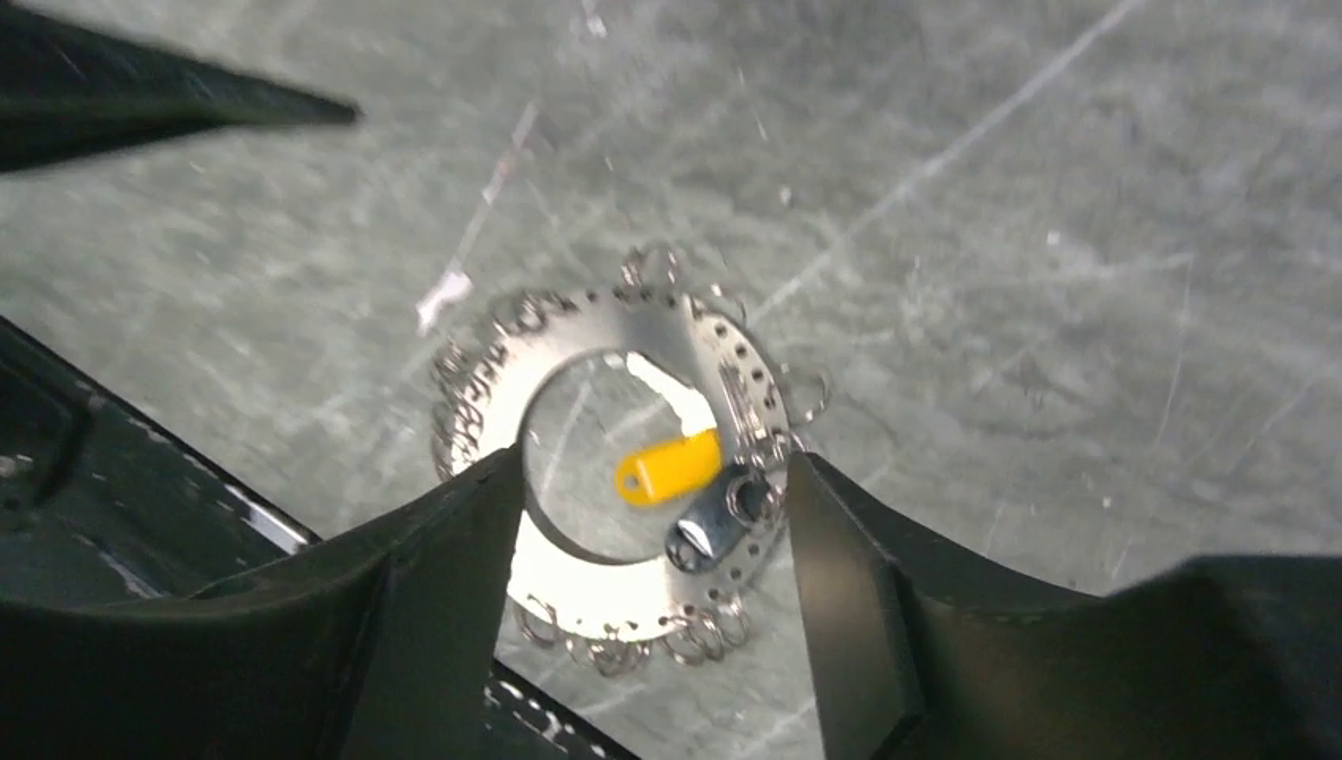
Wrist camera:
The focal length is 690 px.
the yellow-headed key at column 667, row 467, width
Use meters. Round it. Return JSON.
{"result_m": 0.02}

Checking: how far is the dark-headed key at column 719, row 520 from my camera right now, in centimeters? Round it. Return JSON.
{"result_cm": 27}

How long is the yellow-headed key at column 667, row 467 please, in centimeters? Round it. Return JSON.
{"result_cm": 4}

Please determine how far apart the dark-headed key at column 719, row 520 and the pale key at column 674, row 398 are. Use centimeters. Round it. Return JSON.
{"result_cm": 5}

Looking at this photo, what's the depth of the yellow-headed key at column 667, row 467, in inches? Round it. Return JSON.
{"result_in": 10}

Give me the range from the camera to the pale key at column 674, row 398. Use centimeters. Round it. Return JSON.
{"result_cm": 28}

